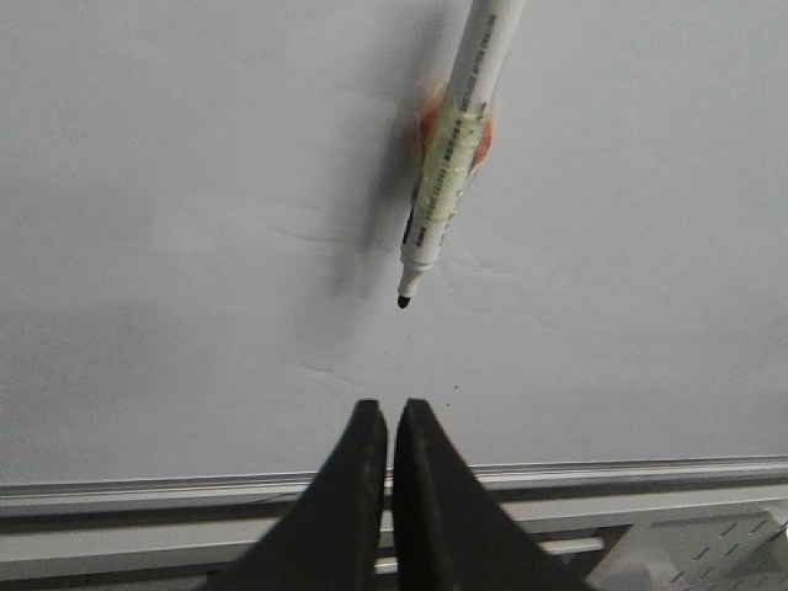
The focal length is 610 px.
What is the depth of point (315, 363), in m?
0.275
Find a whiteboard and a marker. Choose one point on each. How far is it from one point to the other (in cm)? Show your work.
Whiteboard: at (206, 175), depth: about 20.7 cm
Marker: at (456, 138), depth: about 19.5 cm
Gap in the image plane: about 8.4 cm
Depth gap = 20.7 - 19.5 = 1.2 cm
Straight-line distance = sqrt(gap in the image plane^2 + depth gap^2) = sqrt(8.4^2 + 1.2^2) = 8.5 cm
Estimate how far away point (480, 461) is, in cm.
35.8
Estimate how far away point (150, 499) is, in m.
0.306
